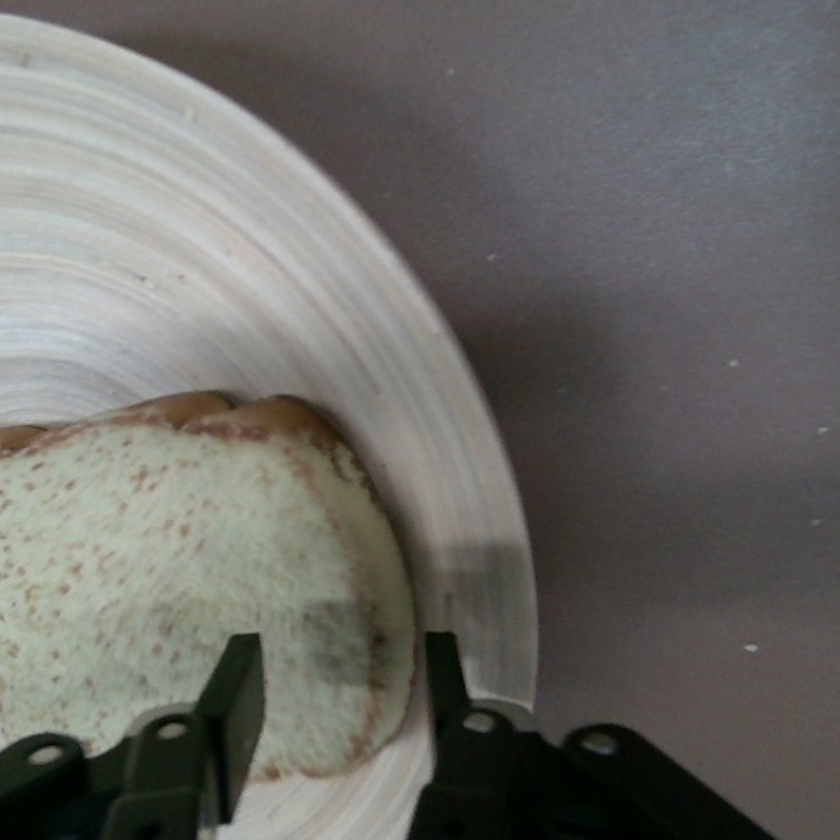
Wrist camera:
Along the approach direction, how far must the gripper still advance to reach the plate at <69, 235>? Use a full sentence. The forward offset of the plate at <69, 235> from the gripper's fingertips along the gripper's axis is 2.8 centimeters.
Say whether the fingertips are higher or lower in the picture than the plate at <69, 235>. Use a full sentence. The fingertips are lower in the picture.
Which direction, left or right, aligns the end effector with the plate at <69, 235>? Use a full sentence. The plate at <69, 235> is positioned to the gripper's left.
